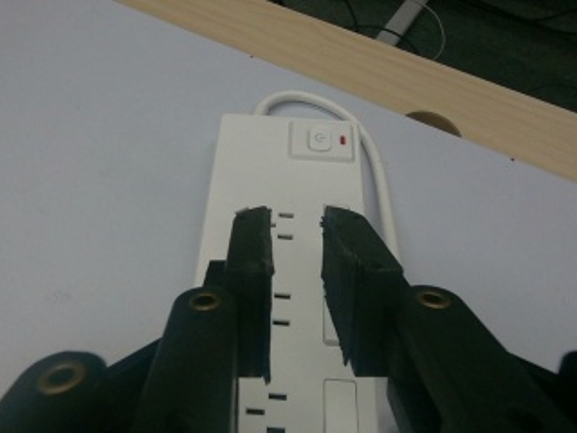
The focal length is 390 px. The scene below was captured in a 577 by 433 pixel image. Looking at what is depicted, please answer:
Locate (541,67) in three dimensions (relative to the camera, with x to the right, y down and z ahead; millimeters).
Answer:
(806, -476, 1298)

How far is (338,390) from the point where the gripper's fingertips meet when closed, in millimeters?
89

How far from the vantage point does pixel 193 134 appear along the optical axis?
26.3cm

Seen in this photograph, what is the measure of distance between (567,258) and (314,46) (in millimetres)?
249

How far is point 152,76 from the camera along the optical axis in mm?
287

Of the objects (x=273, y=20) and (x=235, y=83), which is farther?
(x=273, y=20)

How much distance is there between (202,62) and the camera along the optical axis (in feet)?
0.98

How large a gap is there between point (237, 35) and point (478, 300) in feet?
0.93

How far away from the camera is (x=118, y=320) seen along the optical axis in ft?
0.65

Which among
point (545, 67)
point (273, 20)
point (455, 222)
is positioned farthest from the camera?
point (545, 67)

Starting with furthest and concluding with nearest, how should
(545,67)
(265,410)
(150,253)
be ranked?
(545,67) > (150,253) > (265,410)

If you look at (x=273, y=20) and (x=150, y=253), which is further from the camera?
(x=273, y=20)

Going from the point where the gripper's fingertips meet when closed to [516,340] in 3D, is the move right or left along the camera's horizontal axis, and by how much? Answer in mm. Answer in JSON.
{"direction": "right", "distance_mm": 116}

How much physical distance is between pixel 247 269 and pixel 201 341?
1.9 cm

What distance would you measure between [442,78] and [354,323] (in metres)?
0.32

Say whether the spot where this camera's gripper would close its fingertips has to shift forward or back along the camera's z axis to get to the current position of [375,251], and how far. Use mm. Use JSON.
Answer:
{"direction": "back", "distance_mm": 30}

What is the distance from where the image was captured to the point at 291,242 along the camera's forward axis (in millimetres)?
201

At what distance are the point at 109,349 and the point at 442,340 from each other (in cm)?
17.8

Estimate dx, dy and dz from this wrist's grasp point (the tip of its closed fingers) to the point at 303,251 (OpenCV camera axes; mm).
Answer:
(6, 11, 86)

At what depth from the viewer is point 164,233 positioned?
225mm

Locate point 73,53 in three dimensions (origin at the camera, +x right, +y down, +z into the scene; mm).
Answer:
(-169, -128, 295)

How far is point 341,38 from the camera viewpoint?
357mm

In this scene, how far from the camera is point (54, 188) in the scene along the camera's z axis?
9.20 inches

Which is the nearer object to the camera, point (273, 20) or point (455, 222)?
point (455, 222)

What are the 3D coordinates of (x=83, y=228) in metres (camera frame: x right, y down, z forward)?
(-0.120, 0.007, 0.222)

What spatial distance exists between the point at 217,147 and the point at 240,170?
2.3 cm

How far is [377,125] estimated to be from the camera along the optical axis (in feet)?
0.91
